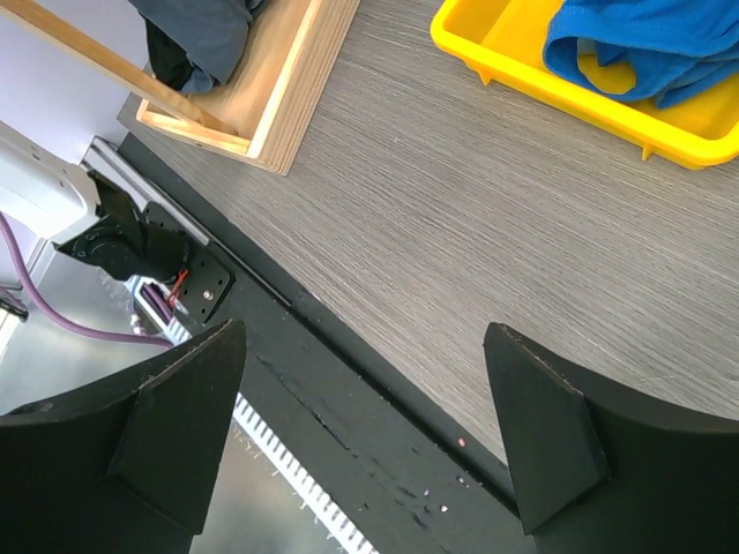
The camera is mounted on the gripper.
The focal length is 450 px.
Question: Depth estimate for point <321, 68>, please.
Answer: Roughly 19.5 in.

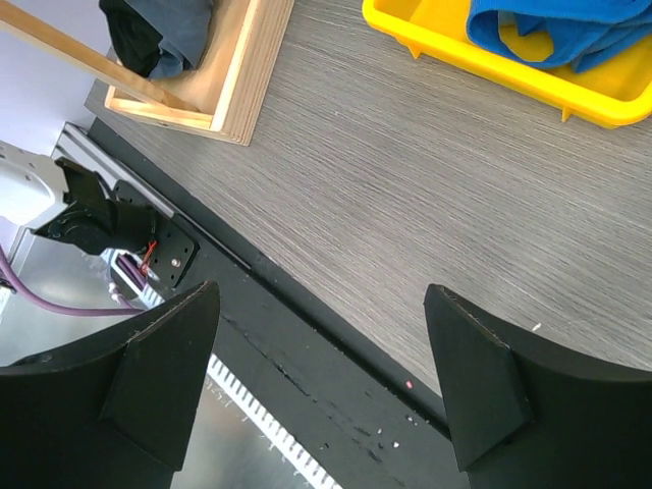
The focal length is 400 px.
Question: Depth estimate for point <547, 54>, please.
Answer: Roughly 13.1 in.

